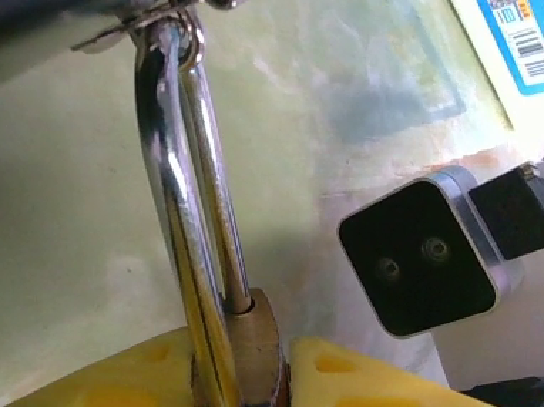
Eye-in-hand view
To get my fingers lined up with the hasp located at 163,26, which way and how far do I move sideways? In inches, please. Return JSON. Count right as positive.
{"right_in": -0.4}
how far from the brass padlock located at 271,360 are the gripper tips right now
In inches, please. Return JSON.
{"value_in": 0.7}
